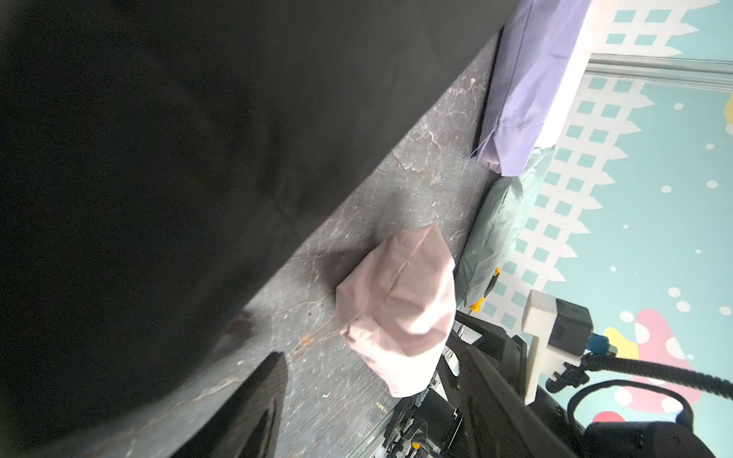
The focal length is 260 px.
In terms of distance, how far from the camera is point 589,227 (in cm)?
61.2

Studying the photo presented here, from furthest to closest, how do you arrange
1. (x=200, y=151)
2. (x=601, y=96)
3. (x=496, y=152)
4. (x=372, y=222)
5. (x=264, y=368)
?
1. (x=601, y=96)
2. (x=496, y=152)
3. (x=372, y=222)
4. (x=264, y=368)
5. (x=200, y=151)

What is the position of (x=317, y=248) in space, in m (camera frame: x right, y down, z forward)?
(-0.022, 0.010, 0.109)

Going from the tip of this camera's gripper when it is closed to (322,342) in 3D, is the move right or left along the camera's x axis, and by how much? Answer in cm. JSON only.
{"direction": "left", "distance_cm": 2.6}

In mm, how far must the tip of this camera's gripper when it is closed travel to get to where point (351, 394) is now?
136

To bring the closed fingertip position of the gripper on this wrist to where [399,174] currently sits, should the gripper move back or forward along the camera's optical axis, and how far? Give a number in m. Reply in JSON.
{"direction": "forward", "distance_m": 0.042}

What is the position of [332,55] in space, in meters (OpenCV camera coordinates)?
(-0.012, -0.049, 0.079)

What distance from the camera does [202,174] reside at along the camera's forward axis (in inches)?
2.52

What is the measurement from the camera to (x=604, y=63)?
0.620 meters

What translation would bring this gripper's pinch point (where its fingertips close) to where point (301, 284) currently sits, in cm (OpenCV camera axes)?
(-2.9, -2.6, 1.4)

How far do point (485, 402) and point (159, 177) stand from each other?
98 millimetres

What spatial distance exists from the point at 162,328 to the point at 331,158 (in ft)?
0.230

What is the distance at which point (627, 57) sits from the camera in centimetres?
59.3

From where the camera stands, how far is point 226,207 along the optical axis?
2.82 inches

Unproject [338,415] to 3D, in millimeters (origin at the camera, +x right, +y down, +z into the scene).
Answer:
(-25, 143, 202)

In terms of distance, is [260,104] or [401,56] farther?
[401,56]

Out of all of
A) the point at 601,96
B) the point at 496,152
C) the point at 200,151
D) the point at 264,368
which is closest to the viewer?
the point at 200,151

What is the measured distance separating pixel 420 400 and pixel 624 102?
780mm

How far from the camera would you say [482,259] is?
1.017 feet

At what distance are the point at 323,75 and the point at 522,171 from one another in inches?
7.00

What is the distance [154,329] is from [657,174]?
2.820 ft

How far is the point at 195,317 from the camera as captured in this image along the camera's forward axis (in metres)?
0.077

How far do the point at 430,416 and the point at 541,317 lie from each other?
317mm

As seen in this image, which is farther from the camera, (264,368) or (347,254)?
(347,254)

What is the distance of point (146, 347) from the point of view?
0.226 ft

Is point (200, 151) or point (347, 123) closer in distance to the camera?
point (200, 151)

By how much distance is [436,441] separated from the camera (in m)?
0.426
